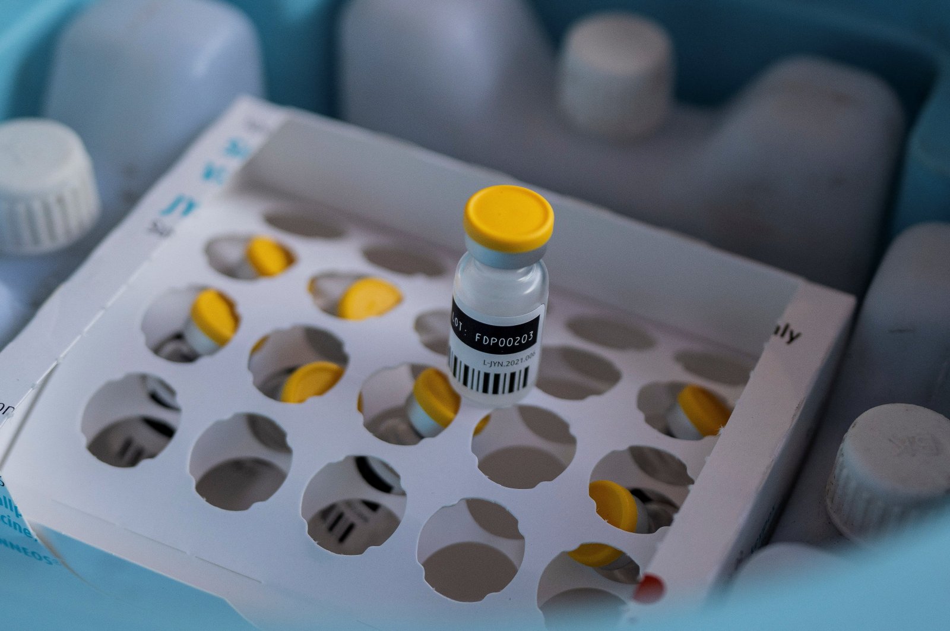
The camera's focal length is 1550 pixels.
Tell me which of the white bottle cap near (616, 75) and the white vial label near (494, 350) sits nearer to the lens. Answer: white vial label
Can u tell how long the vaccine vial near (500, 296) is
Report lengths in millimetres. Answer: 37
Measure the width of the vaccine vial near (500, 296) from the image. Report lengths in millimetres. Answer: 16
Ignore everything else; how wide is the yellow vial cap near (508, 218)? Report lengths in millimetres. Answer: 14
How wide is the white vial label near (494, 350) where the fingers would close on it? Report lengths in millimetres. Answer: 16
